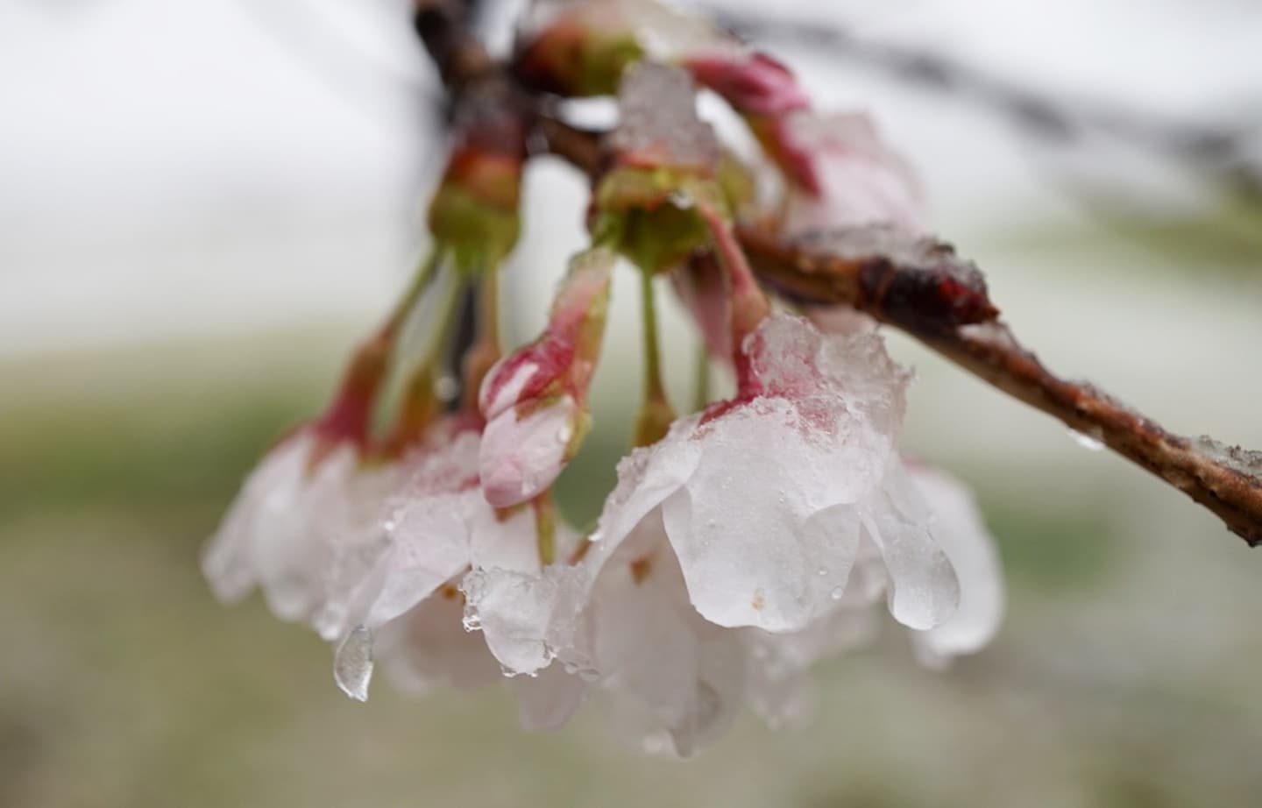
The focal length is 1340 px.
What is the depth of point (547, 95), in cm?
10.2
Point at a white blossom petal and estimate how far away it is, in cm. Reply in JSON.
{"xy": [967, 566], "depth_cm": 9.1}
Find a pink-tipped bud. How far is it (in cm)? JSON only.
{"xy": [544, 390], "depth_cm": 6.8}
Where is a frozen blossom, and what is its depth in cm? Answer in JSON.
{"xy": [741, 550], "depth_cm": 6.2}
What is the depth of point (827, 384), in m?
0.07
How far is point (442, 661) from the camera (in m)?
0.08
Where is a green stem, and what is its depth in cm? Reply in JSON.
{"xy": [651, 372], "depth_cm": 7.9}
